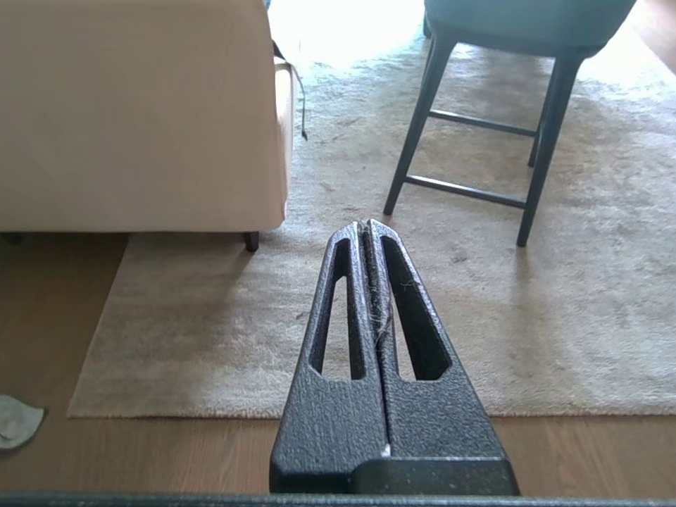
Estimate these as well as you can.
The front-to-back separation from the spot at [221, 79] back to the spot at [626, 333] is 0.31 m.
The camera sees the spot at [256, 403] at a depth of 0.94 m.
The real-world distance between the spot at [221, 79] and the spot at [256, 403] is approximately 0.63 m.
